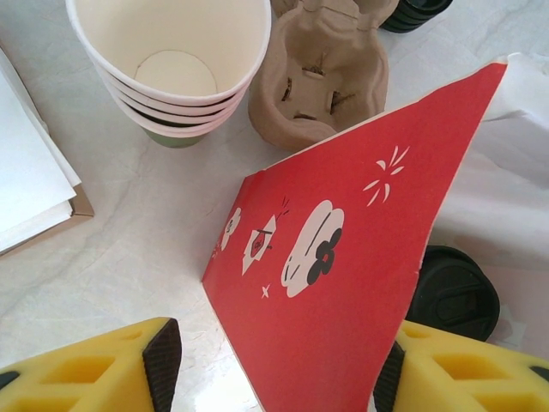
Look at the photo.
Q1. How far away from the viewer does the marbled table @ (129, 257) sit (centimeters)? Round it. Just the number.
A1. 30

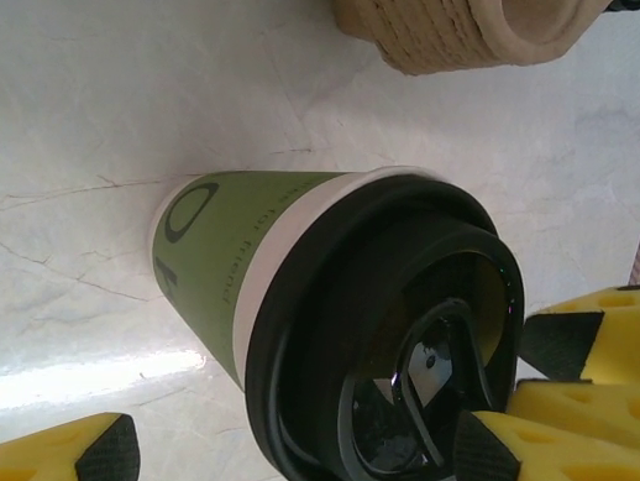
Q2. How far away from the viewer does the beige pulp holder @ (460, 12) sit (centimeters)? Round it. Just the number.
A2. 16

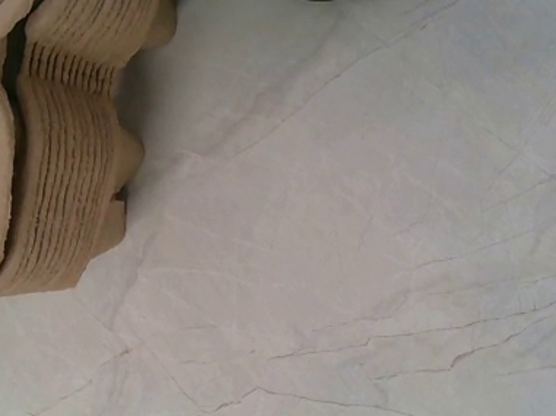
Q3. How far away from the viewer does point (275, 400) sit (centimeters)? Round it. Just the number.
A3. 26

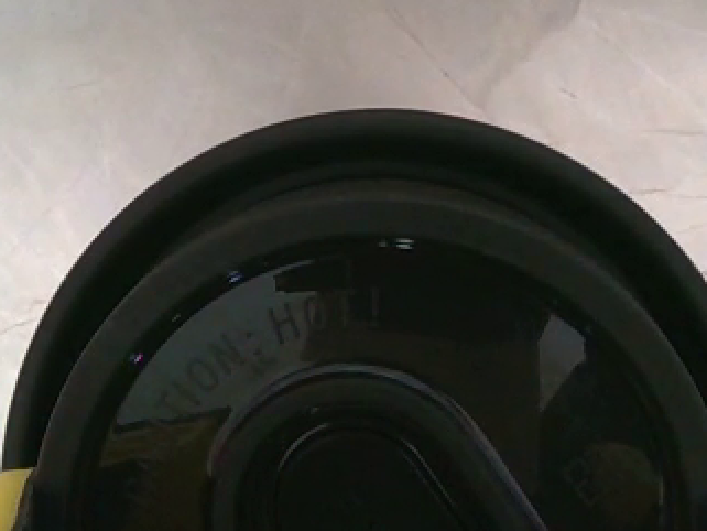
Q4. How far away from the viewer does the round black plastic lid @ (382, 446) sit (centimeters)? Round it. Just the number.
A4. 9

